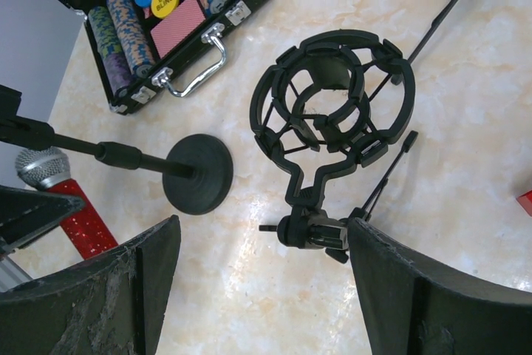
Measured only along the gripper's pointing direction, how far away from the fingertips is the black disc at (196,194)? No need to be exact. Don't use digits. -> one hundred seventy-three millimetres
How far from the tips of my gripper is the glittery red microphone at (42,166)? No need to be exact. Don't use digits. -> three hundred ten millimetres
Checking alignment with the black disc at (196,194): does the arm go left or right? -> left
